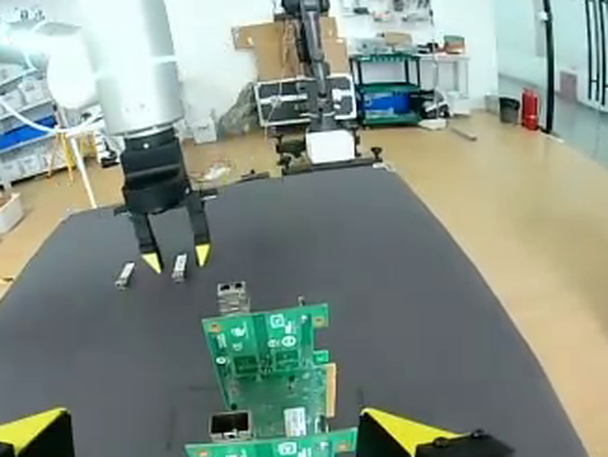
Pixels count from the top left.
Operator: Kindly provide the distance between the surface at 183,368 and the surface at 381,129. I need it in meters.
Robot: Approx. 3.648 m.
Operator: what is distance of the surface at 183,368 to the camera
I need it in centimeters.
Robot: Approx. 34.9 cm.
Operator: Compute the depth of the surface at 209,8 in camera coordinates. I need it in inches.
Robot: Approx. 133.2 in.
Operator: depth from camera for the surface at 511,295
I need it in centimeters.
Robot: Approx. 151.2 cm.
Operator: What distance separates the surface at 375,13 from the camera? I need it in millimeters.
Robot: Approx. 3613 mm.
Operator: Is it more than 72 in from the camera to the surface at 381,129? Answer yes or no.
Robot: Yes.
